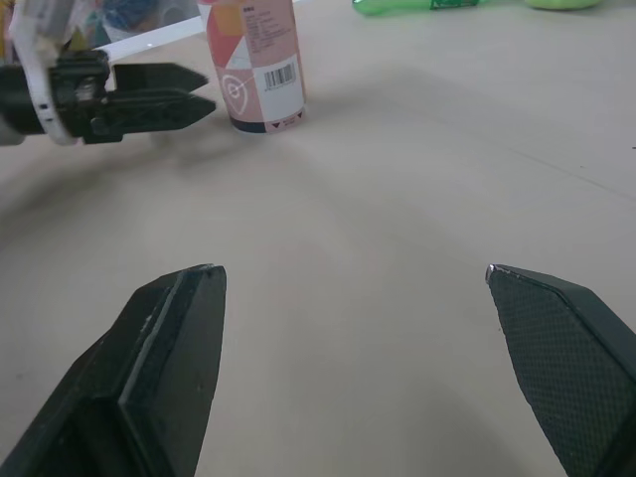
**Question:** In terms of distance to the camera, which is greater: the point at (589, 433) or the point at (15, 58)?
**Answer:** The point at (15, 58).

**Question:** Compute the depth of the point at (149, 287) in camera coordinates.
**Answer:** 7 centimeters.

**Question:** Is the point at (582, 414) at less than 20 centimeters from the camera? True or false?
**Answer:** True.

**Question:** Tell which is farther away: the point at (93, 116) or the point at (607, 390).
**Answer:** The point at (93, 116).

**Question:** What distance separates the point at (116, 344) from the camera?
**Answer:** 6 centimeters.

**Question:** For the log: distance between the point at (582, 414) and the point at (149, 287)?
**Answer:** 8 centimeters.

